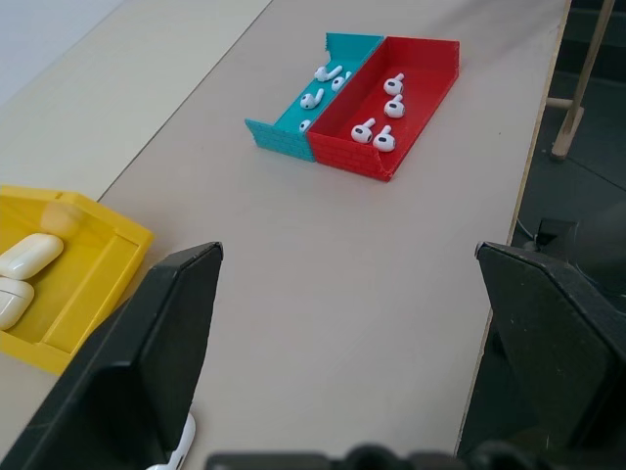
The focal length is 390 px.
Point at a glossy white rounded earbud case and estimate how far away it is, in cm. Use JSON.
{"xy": [16, 293], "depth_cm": 32.8}
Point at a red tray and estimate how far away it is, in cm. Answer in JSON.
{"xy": [426, 63], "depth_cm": 36.9}
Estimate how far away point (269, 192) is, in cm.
33.8
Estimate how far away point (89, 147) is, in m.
0.474
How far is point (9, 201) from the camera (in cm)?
32.6
